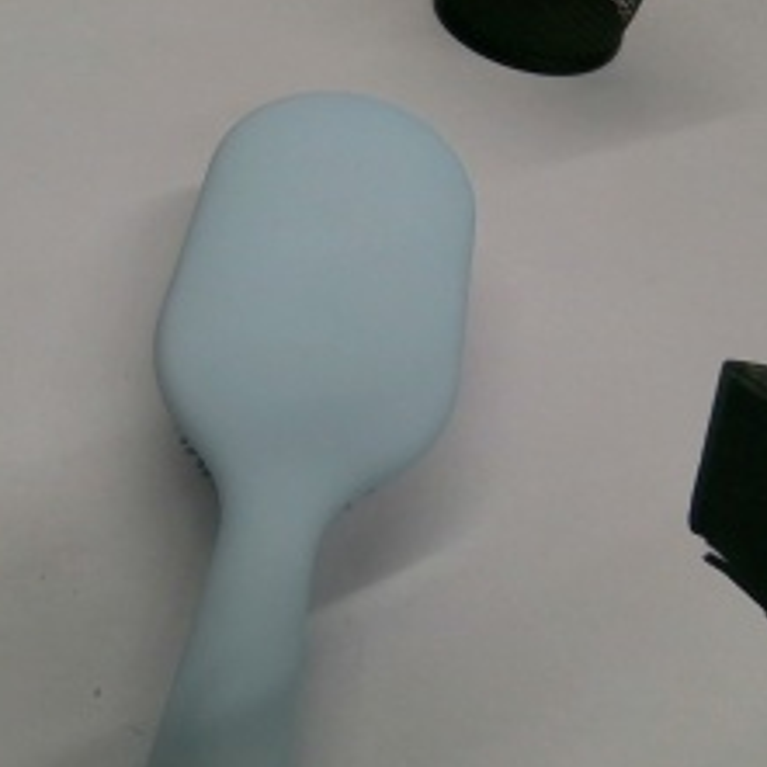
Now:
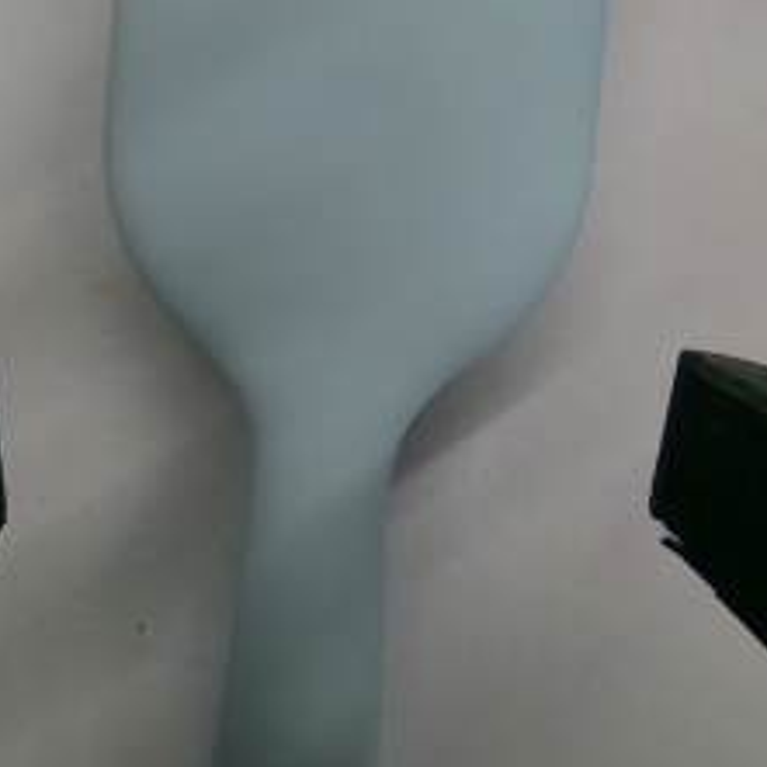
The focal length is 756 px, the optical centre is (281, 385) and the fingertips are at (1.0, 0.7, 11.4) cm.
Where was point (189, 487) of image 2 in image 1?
[157, 584]
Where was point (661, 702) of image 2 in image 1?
out of view
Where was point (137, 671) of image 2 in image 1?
[86, 732]
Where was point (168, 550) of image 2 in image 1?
[131, 630]
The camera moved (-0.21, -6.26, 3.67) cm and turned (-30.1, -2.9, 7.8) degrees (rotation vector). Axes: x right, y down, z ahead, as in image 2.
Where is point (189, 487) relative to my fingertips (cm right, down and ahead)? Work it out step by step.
Same point in image 1: (157, 584)
Lens distortion: small
Without the rotation = (157, 584) rotated by (30.1, 2.9, -7.8) degrees = (197, 191)
Shift in y = 191 - 487 = -296 px
Pixels from centre = 191 - 385 = -194 px
Depth = (focal length × move down - pixels from centre × move ahead) / shift = (756 × (-6.26) - (-194) × 3.67) / (-296) = (-4732.56 - (-711.98)) / (-296) = -4020.58 / (-296) = 13.6 cm
Right of the camera = (x - centre x) × depth / focal length = (189 - 281) × 13.6 / 756 = -1.7 cm
Down from the camera = (y - centre y) × depth / focal length = (487 - 385) × 13.6 / 756 = 1.8 cm
Offset = (right, down, depth) - fingertips = (-1.7, 1.8, 13.6) - (1.0, 0.7, 11.4) = (-2.7, 1.1, 2.2) cm
If I closed now, would that point be between the fingertips? no
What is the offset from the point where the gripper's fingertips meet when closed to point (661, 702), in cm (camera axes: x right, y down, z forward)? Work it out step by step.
Same point in image 1: out of view, so can't triangulate
Depth ≈ 13.7 cm
Right of the camera = (x - centre x) × depth / focal length = (661 - 281) × 13.7 / 756 = 6.9 cm
Down from the camera = (y - centre y) × depth / focal length = (702 - 385) × 13.7 / 756 = 5.7 cm
Offset = (right, down, depth) - fingertips = (6.9, 5.7, 13.7) - (1.0, 0.7, 11.4) = (5.9, 5.0, 2.3) cm
If I closed now, would that point be between the fingertips? no
